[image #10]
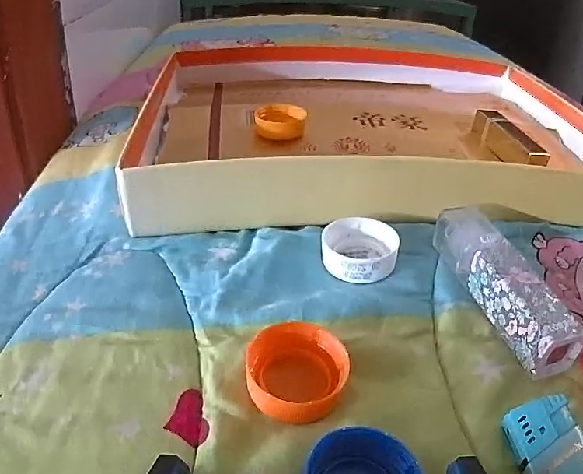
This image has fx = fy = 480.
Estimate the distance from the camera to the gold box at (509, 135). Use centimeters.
27.3 centimeters.

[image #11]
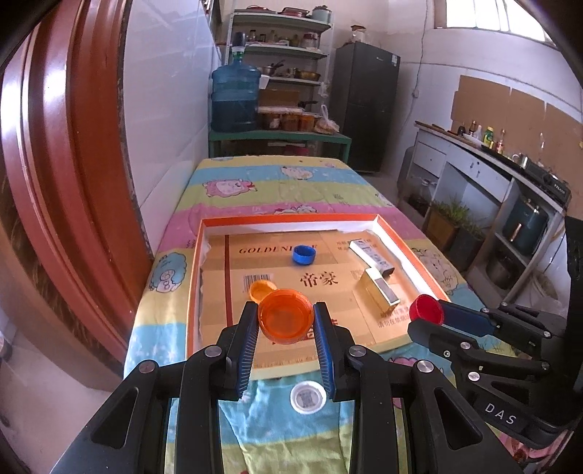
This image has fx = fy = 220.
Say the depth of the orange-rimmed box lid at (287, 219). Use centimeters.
34.7 centimeters.

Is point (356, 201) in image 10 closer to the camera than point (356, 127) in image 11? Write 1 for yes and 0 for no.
1

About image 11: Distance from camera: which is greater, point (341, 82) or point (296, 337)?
Point (341, 82).

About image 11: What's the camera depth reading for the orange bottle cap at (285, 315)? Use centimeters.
12.1 centimeters.

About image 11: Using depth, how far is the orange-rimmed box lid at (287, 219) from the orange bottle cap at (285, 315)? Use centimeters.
24.1 centimeters.

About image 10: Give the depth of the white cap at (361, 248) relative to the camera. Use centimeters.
19.6 centimeters.

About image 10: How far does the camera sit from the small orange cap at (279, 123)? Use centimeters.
26.6 centimeters.

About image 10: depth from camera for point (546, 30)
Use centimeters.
211.8 centimeters.

